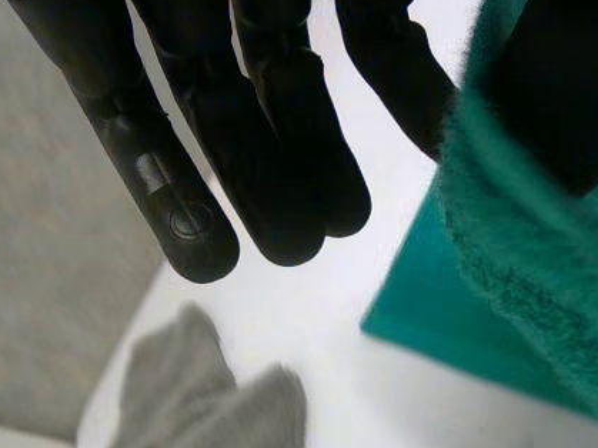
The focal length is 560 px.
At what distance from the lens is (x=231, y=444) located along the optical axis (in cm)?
37.5

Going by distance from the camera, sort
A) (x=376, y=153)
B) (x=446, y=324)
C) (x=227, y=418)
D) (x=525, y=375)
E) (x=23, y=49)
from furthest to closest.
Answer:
1. (x=23, y=49)
2. (x=376, y=153)
3. (x=227, y=418)
4. (x=446, y=324)
5. (x=525, y=375)

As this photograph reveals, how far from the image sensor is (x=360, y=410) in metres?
0.34

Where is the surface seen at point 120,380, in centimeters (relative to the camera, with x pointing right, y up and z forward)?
(-21.9, -19.4, 69.9)

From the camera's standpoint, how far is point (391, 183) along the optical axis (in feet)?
1.40

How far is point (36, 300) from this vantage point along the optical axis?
0.71 metres

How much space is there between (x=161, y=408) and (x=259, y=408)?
0.14 meters

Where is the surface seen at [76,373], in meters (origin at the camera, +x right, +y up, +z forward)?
(-0.287, -0.194, 0.740)

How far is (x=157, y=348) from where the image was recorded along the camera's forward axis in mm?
588

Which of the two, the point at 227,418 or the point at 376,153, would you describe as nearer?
the point at 227,418

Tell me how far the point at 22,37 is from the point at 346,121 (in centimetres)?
38.2

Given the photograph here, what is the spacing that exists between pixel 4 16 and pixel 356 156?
0.43m

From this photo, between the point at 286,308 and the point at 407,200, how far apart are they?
138mm

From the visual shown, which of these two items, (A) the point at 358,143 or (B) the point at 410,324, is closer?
(B) the point at 410,324

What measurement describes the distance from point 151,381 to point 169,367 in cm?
2.5

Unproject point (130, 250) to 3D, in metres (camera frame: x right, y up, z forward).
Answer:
(-0.216, -0.035, 0.747)

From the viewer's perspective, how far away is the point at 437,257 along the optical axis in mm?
349

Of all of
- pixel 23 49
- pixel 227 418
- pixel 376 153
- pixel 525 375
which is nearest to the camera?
pixel 525 375

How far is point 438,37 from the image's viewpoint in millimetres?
471

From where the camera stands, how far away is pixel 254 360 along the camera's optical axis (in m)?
0.46

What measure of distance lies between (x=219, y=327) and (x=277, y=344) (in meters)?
0.11

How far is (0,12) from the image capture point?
0.65 metres

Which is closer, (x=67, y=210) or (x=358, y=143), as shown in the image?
(x=358, y=143)
